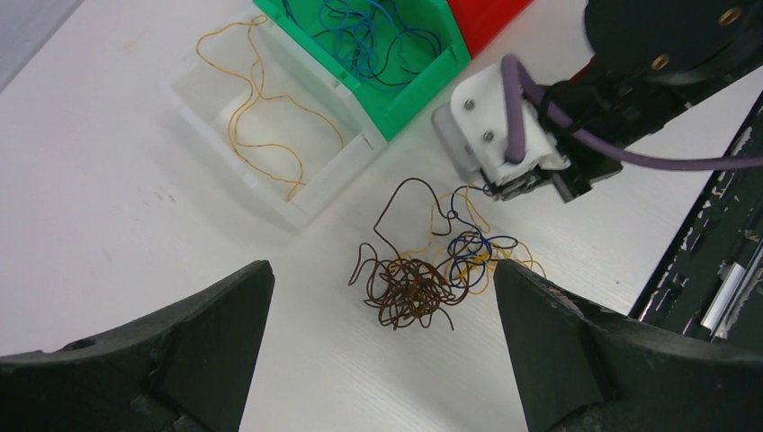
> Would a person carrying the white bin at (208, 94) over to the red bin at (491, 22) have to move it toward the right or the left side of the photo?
Right
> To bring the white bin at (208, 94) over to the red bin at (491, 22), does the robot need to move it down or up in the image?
Up
